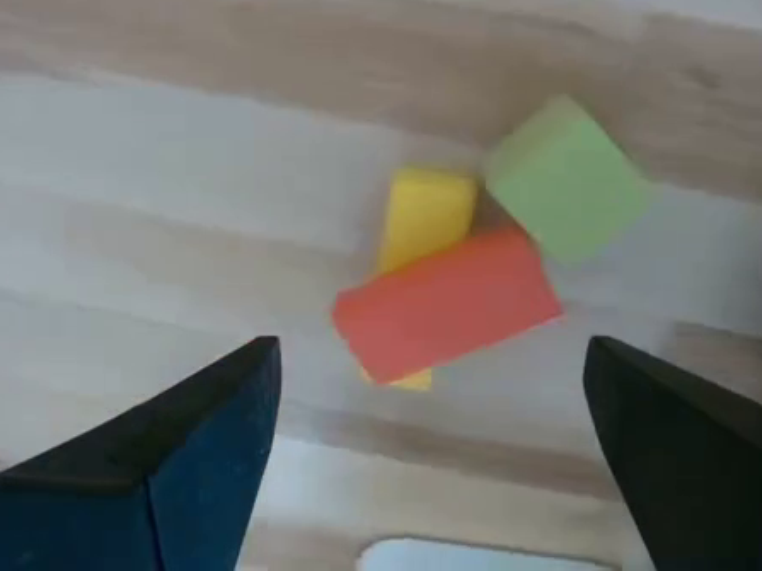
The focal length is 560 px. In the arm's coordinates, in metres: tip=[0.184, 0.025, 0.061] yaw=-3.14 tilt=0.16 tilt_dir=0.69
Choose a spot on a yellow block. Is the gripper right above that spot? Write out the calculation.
Yellow block: at (427, 219)
Where the gripper would land: (443, 253)
Offset right in the picture ≈ -0.006 m
Offset up in the picture ≈ 0.006 m
Picture right, in the arm's axes = (cos(yaw), sin(yaw)) = (cos(-3.14), sin(-3.14)) = (-1.000, -0.002)
Picture up, in the arm's axes = (-sin(yaw), cos(yaw)) = (0.002, -1.000)
Move = offset right * picture right + offset up * picture up = -0.006 * (-1.000, -0.002) + 0.006 * (0.002, -1.000) = (0.006, -0.006) m
Target = tip + move = (0.184, 0.025) + (0.006, -0.006) = (0.190, 0.019) m
Length of the move = sqrt(0.006^2 + (-0.006)^2) = 0.008 m
Lined up (within 0.02 m)? 0.008 < 0.02, so yes
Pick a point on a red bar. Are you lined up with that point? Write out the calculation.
Red bar: at (449, 305)
Where the gripper would land: (443, 253)
Offset right in the picture ≈ 0.002 m
Offset up in the picture ≈ -0.014 m
Picture right, in the arm's axes = (cos(yaw), sin(yaw)) = (cos(-3.14), sin(-3.14)) = (-1.000, -0.002)
Picture up, in the arm's axes = (-sin(yaw), cos(yaw)) = (0.002, -1.000)
Move = offset right * picture right + offset up * picture up = 0.002 * (-1.000, -0.002) + (-0.014) * (0.002, -1.000) = (-0.002, 0.014) m
Target = tip + move = (0.184, 0.025) + (-0.002, 0.014) = (0.182, 0.039) m
Length of the move = sqrt((-0.002)^2 + 0.014^2) = 0.014 m
Lined up (within 0.02 m)? 0.014 < 0.02, so yes
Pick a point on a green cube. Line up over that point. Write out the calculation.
Green cube: at (568, 181)
Where the gripper would land: (443, 253)
Offset right in the picture ≈ 0.031 m
Offset up in the picture ≈ 0.023 m
Picture right, in the arm's axes = (cos(yaw), sin(yaw)) = (cos(-3.14), sin(-3.14)) = (-1.000, -0.002)
Picture up, in the arm's axes = (-sin(yaw), cos(yaw)) = (0.002, -1.000)
Move = offset right * picture right + offset up * picture up = 0.031 * (-1.000, -0.002) + 0.023 * (0.002, -1.000) = (-0.031, -0.023) m
Target = tip + move = (0.184, 0.025) + (-0.031, -0.023) = (0.153, 0.002) m
Length of the move = sqrt((-0.031)^2 + (-0.023)^2) = 0.039 m
Lined up already (within 0.02 m)? 0.039 >= 0.02, so no
